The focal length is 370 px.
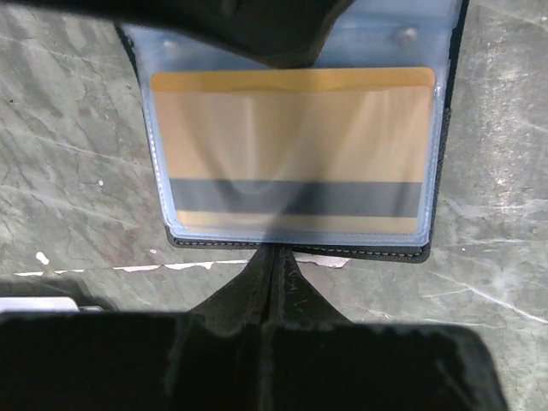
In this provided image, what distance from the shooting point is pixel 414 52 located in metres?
0.103

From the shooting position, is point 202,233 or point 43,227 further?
point 43,227

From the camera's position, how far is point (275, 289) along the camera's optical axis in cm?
9.4

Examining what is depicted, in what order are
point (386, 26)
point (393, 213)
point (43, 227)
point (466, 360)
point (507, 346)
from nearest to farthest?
point (466, 360) < point (386, 26) < point (393, 213) < point (507, 346) < point (43, 227)

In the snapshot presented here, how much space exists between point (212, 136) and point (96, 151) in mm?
59

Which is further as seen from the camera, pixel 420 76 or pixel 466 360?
pixel 420 76

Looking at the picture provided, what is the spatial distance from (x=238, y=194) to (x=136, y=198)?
5.3 centimetres

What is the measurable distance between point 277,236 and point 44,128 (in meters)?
0.102

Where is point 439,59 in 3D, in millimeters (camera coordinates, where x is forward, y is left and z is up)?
(105, -48, 42)

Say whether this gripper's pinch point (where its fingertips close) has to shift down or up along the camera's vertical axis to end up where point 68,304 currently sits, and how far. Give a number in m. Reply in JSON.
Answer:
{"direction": "down", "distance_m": 0.029}

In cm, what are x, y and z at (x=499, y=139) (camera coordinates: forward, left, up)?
(11.6, -7.4, 2.2)

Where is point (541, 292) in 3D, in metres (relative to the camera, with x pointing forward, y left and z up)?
(0.139, -0.105, -0.034)

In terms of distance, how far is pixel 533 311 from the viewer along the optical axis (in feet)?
0.469

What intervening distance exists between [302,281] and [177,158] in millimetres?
59

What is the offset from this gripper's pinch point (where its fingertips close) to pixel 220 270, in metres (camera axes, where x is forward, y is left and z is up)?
(0.016, 0.025, -0.010)

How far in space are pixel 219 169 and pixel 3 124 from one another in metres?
0.097

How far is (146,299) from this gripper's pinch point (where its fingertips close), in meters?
0.077

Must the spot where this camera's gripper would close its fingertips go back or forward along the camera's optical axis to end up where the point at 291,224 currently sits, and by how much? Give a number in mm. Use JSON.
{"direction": "back", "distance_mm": 19}

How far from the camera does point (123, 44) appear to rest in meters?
0.122

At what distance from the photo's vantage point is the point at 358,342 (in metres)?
0.032

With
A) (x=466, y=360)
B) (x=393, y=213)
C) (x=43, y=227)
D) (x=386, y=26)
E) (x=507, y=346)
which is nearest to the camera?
(x=466, y=360)

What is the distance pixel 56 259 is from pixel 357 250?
5.67 inches

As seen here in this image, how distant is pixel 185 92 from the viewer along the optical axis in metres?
0.115

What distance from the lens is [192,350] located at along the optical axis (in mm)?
37

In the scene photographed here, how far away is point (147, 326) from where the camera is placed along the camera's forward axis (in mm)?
34

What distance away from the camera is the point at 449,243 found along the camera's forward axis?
0.449ft
